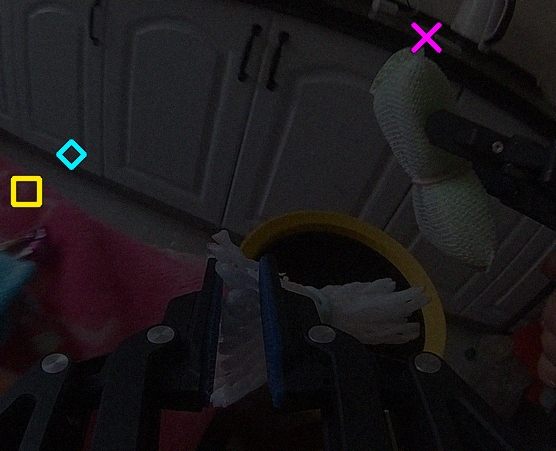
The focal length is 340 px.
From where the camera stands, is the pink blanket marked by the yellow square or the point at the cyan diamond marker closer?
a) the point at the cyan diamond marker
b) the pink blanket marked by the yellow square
b
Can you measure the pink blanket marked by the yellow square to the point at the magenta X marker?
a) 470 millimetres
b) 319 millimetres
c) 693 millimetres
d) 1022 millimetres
c
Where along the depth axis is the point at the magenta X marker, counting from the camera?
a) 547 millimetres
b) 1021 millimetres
a
